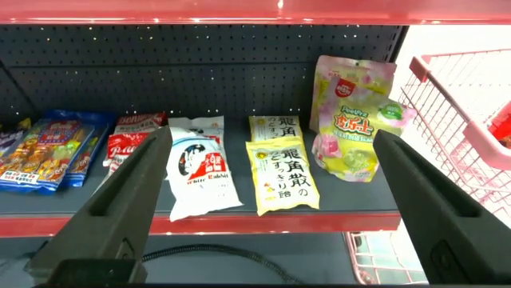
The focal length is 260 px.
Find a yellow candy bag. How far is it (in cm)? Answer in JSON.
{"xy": [286, 190], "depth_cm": 50.0}
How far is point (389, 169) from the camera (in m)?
0.12
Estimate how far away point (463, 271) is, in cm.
7.4
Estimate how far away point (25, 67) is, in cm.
56.2
